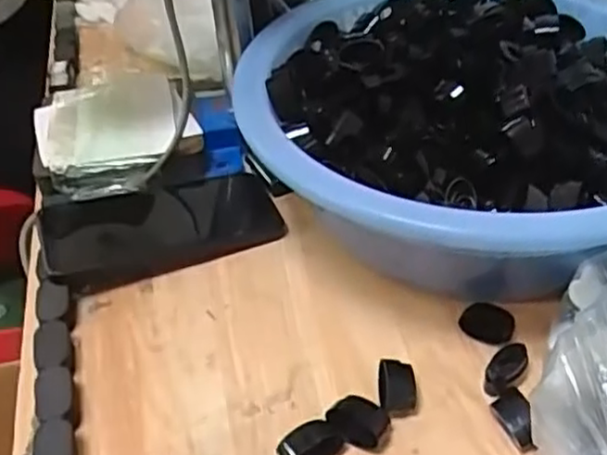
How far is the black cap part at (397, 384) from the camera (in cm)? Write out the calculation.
Edge pixels: (397, 360), (397, 417)
True size: about 3.3 cm
Size in pixels = 417 - 360 = 57 px
Focal length: about 690 px
Distance from the camera = focal length * true size / size in pixels = 690 * 3.3 / 57 = 39.9 cm
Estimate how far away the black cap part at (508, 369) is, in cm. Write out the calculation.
Edge pixels: (523, 343), (489, 395)
True size: about 3.7 cm
Size in pixels = sqrt((523 - 489)^2 + (395 - 343)^2) = 62 px
Distance from the camera = focal length * true size / size in pixels = 690 * 3.7 / 62 = 41.2 cm
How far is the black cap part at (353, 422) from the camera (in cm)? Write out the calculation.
Edge pixels: (326, 411), (380, 443)
True size: about 3.5 cm
Size in pixels = sqrt((380 - 326)^2 + (443 - 411)^2) = 63 px
Distance from the camera = focal length * true size / size in pixels = 690 * 3.5 / 63 = 38.3 cm
